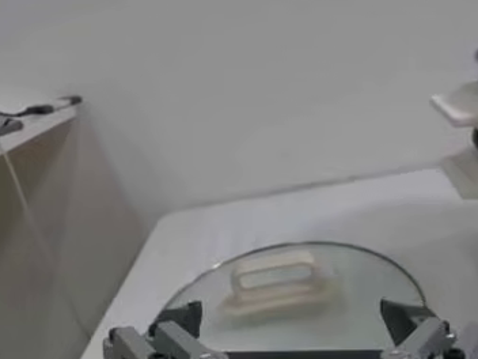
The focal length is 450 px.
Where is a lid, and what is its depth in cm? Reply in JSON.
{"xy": [289, 298], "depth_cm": 43.3}
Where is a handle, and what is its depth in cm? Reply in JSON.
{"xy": [477, 108], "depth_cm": 32.5}
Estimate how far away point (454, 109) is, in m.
0.339
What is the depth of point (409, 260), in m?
0.510
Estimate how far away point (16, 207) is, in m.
0.804
